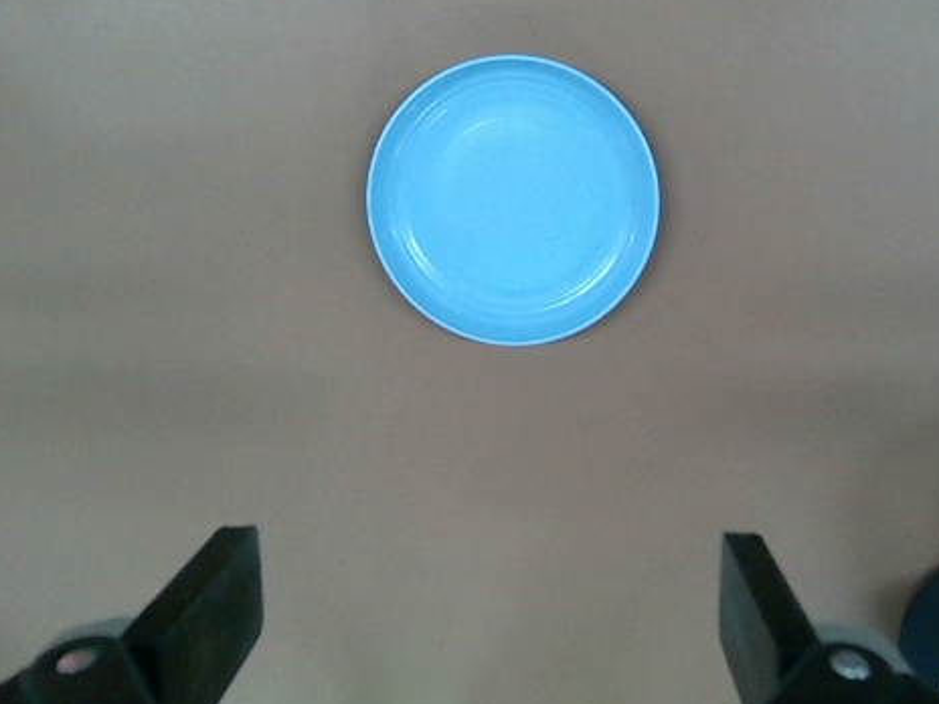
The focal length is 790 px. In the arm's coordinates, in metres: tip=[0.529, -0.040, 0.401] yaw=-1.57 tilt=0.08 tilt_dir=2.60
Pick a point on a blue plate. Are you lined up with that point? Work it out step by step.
Blue plate: at (515, 203)
Spot straight below the gripper: (553, 244)
Error right in the picture ≈ -0.026 m
Error up in the picture ≈ 0.029 m
Picture right, in the arm's axes = (cos(yaw), sin(yaw)) = (cos(-1.57), sin(-1.57)) = (0.001, -1.000)
Picture up, in the arm's axes = (-sin(yaw), cos(yaw)) = (1.000, 0.001)
Move = error right × picture right + error up × picture up = -0.026 × (0.001, -1.000) + 0.029 × (1.000, 0.001) = (0.029, 0.026) m
Target = tip + move = (0.529, -0.040) + (0.029, 0.026) = (0.558, -0.014) m
Distance to move = √(0.029² + 0.026²) = 0.039 m
Lined up (within 0.02 m)? 0.039 ≥ 0.02, so no
